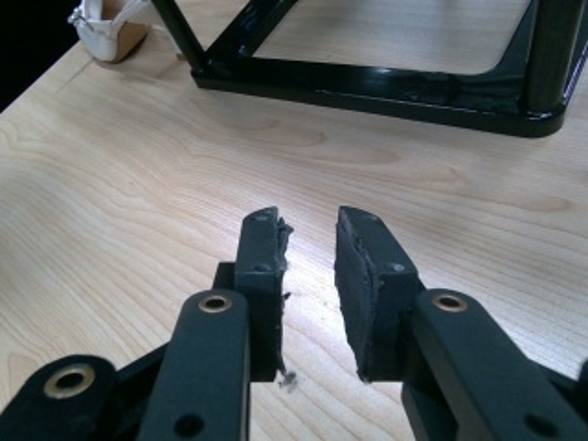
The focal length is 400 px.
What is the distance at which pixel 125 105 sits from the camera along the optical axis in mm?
366

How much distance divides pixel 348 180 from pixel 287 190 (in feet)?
0.122

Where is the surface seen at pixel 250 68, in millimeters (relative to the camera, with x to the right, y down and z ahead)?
(-33, -117, 306)

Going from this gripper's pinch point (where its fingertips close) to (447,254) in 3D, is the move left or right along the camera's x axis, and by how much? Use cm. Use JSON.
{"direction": "right", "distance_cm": 6.7}

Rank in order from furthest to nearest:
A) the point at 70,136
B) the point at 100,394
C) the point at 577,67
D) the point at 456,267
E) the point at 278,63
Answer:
the point at 70,136 → the point at 278,63 → the point at 577,67 → the point at 456,267 → the point at 100,394

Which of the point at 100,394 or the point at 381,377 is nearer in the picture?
the point at 100,394

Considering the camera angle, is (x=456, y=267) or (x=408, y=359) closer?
(x=408, y=359)

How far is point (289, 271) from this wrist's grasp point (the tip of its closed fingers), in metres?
0.100

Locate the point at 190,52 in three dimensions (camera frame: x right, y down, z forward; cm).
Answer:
(-8.3, -13.4, 31.4)

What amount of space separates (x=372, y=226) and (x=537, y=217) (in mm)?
126

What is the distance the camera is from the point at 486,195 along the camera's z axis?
0.647 ft

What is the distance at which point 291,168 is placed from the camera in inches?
9.88

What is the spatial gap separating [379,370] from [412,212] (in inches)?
5.31

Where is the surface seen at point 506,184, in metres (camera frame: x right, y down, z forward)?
(0.102, -0.017, 0.197)

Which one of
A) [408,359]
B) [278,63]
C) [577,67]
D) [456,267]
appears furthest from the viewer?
[278,63]

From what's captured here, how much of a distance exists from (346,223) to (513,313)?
0.340 ft

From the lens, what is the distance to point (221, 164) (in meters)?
0.275

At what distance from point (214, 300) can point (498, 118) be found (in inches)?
7.53

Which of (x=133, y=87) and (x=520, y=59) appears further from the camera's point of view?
(x=133, y=87)

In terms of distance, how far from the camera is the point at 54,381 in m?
0.055

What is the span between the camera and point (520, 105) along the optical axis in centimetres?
20.2

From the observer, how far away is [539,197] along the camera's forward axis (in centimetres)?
18.8

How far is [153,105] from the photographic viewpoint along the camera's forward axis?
349mm

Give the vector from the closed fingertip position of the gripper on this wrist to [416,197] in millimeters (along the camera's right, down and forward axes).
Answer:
(59, -18, 97)

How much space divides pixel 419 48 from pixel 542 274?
0.563 ft

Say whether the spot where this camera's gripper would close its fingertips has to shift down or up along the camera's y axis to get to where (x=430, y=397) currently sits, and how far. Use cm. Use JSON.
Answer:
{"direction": "down", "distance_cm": 2.5}

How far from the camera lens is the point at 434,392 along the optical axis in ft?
0.232
